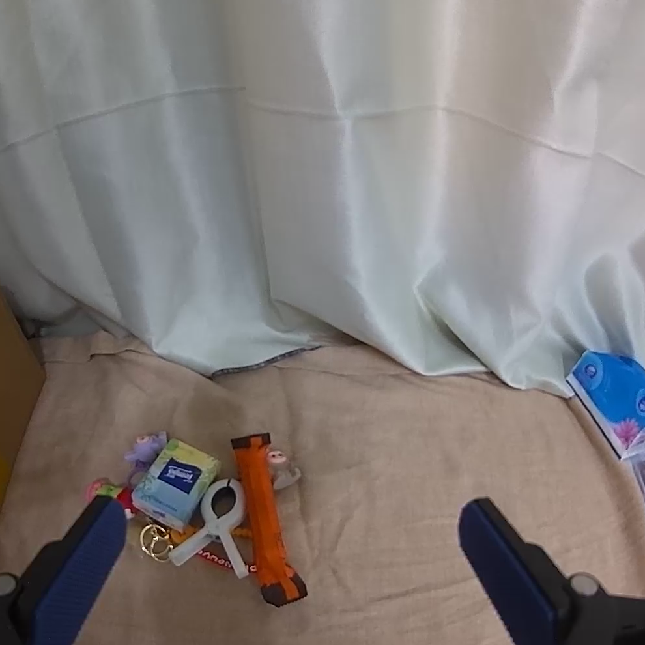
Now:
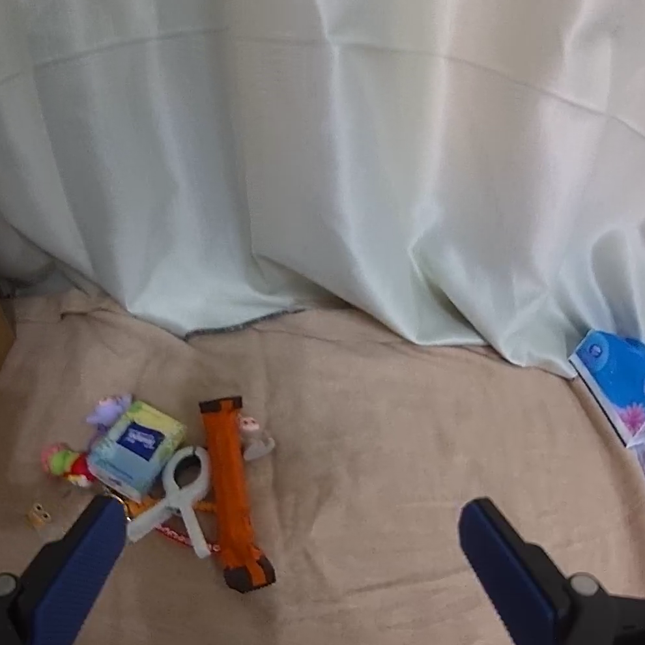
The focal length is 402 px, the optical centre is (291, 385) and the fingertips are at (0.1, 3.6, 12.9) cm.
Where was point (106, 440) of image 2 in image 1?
[148, 477]
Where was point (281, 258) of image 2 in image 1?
[297, 303]
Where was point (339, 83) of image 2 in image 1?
[350, 154]
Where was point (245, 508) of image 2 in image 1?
[277, 532]
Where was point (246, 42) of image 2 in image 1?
[261, 112]
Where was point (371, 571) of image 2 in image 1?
[389, 583]
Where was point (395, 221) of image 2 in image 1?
[401, 264]
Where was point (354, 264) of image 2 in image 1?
[365, 308]
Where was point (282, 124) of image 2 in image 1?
[297, 187]
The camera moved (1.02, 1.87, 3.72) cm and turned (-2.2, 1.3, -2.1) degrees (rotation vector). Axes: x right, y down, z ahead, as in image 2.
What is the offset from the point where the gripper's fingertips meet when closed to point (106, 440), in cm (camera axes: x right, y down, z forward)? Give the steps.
Match in image 1: (148, 477)
Lens distortion: too large to triangulate
Estimated depth ≈ 28.7 cm
Right of the camera ≈ -14.4 cm
Down from the camera ≈ 4.3 cm
Offset = (right, down, depth) − fingertips = (-14.4, 4.3, 28.7) − (0.1, 3.6, 12.9) = (-14.5, 0.7, 15.8) cm
Is that point where the fingertips would close? no
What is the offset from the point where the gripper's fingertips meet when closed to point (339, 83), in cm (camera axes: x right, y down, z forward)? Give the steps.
Match in image 1: (350, 154)
Lens distortion: too large to triangulate
Estimated depth ≈ 19.8 cm
Right of the camera ≈ 3.0 cm
Down from the camera ≈ -18.9 cm
Offset = (right, down, depth) − fingertips = (3.0, -18.9, 19.8) − (0.1, 3.6, 12.9) = (2.9, -22.5, 6.9) cm
Is that point where the fingertips would close? no
